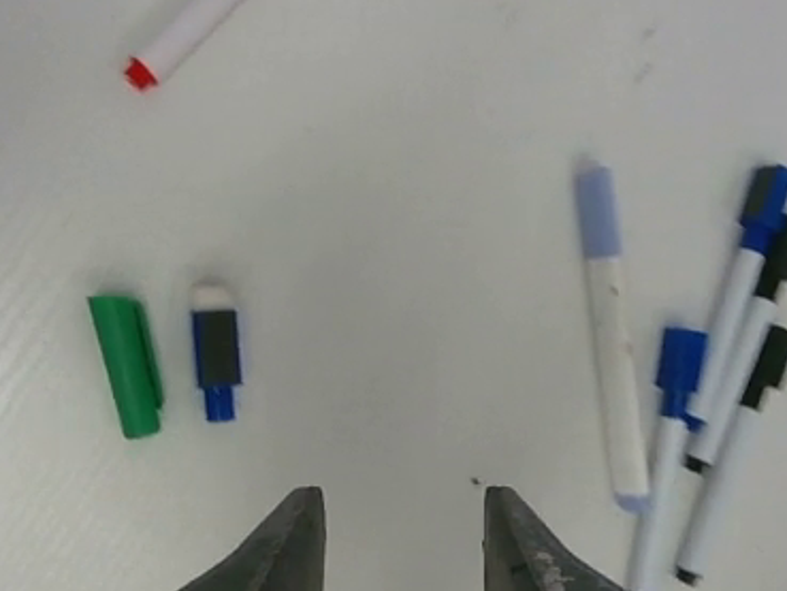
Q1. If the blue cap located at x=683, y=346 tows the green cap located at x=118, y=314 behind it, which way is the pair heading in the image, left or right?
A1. Right

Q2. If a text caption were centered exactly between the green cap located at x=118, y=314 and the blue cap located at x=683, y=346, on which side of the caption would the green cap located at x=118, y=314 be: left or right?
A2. Left

